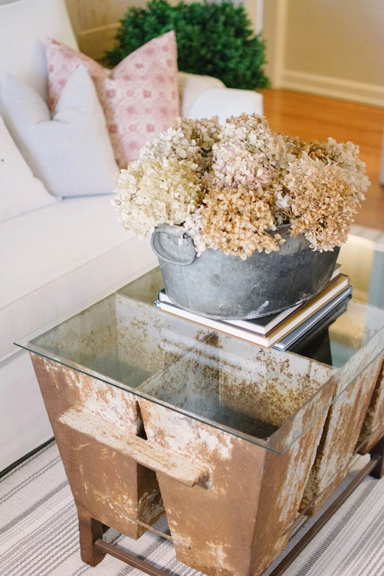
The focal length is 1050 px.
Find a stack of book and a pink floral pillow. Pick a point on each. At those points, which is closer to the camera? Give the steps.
Stack of book: at (279, 320), depth ~ 211.8 cm
Pink floral pillow: at (126, 90), depth ~ 306.3 cm
Comparison: 211.8 < 306.3
Closer to the camera: stack of book
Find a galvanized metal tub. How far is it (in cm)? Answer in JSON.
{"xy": [239, 277], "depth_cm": 202.3}
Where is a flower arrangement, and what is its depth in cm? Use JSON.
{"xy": [242, 187], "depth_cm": 197.2}
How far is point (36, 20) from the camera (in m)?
3.125
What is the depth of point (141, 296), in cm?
231.7
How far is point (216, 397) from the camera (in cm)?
199.9
